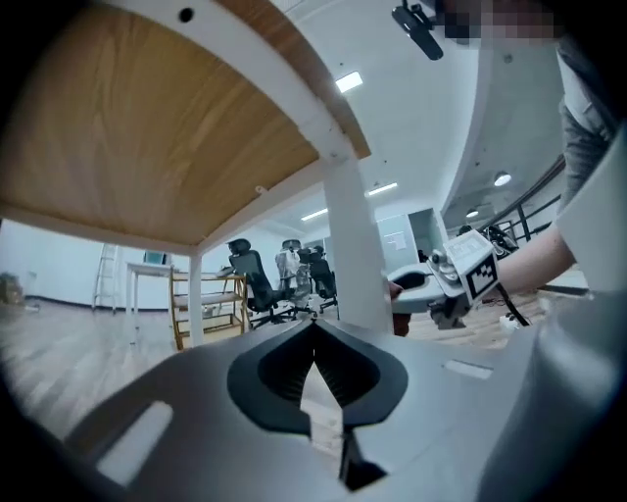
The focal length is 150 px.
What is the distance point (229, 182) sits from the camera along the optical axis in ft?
0.837

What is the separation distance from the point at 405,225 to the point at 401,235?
39.1 cm

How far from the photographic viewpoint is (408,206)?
4.345 metres

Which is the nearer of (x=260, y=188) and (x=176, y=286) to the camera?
(x=260, y=188)

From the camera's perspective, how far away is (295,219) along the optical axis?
6065mm

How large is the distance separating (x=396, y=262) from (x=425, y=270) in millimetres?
4862

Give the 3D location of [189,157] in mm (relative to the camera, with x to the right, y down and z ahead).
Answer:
(-196, -147, 174)

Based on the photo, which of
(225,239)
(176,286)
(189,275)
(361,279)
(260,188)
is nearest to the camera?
(361,279)

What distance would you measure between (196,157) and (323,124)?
0.206 meters

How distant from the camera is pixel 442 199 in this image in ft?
11.347

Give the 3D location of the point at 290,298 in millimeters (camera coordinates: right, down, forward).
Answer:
(-307, 712, 2034)

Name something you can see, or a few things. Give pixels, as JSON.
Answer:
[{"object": "wooden tabletop", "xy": [148, 126]}]

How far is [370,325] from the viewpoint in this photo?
13.9 cm

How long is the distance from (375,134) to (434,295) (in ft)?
13.912

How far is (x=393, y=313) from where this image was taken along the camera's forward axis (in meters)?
0.203

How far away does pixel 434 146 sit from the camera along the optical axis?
9.513 feet

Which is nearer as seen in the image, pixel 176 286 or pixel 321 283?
pixel 176 286

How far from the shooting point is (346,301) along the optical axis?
6.18 inches
